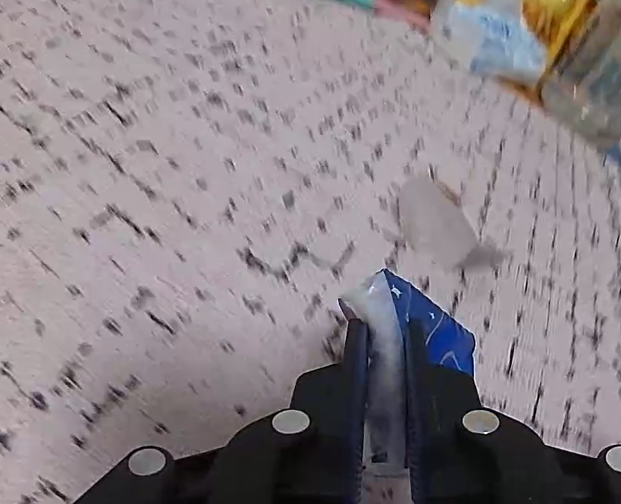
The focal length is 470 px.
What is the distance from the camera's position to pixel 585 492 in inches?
2.37

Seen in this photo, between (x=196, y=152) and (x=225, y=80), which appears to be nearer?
(x=196, y=152)

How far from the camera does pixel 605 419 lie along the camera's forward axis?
0.214m

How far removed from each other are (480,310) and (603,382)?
0.096 meters

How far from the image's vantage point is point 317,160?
276 millimetres

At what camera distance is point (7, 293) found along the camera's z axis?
0.159m

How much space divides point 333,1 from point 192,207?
36.7cm

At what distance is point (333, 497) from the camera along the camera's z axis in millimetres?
66

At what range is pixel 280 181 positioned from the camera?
0.252 m

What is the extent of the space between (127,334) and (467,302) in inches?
6.72

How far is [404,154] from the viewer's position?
1.026 feet

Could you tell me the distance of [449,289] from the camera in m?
0.242

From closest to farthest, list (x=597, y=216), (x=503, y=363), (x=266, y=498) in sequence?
1. (x=266, y=498)
2. (x=503, y=363)
3. (x=597, y=216)

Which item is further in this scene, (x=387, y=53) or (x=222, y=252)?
(x=387, y=53)

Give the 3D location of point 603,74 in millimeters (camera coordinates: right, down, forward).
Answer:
(338, -206, 438)

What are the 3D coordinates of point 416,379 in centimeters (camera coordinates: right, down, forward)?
(2.1, 2.6, 9.1)

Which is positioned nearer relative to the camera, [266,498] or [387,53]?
[266,498]

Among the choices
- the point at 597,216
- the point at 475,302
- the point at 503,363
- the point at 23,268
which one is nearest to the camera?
the point at 23,268

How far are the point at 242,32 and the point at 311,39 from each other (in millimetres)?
67

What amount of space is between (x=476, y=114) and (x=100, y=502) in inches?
16.85

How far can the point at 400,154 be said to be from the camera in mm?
311

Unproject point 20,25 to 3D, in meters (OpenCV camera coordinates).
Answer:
(-0.221, -0.157, 0.265)

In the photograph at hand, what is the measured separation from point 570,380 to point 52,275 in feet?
0.866
